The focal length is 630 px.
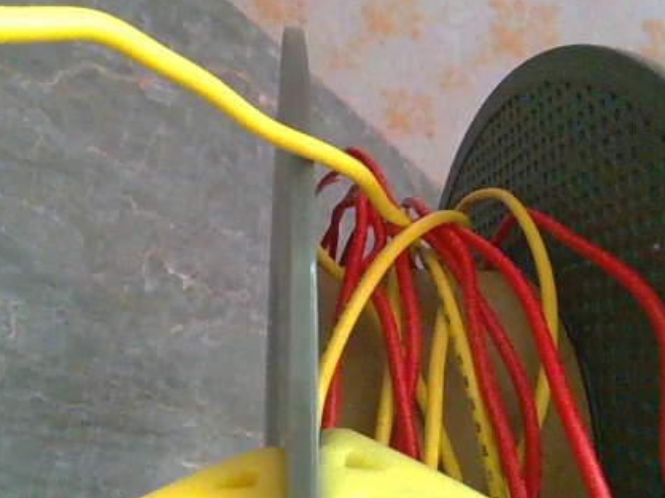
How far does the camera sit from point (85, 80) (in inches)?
16.50

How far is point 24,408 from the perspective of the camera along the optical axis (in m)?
0.349

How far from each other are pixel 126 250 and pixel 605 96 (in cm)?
34.2

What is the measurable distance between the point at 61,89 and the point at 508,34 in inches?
12.05

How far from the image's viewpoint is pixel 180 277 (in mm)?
419

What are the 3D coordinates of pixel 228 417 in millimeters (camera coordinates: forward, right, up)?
(412, -69, -111)

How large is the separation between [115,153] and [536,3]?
295 mm

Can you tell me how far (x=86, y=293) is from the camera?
0.384 metres

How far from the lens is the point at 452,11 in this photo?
435 mm

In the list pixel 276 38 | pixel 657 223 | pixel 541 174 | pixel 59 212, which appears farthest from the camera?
pixel 276 38

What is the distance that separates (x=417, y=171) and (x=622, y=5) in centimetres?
21.9

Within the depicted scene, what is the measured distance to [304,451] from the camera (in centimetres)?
6.5

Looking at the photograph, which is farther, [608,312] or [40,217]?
[40,217]

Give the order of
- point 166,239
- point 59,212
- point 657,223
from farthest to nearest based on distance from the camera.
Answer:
point 166,239 > point 59,212 > point 657,223

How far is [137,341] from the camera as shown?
39.3cm

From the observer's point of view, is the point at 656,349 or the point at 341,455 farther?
the point at 656,349

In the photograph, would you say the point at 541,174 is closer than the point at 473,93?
Yes

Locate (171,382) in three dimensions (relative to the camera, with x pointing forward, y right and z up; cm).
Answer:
(39.8, -10.4, -8.6)

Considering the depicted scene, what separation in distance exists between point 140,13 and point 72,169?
5.47 inches

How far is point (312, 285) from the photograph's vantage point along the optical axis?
0.070 meters

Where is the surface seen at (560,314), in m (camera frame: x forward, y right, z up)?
(0.134, 0.048, -0.014)

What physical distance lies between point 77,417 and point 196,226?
147mm

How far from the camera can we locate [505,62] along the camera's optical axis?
0.449 m
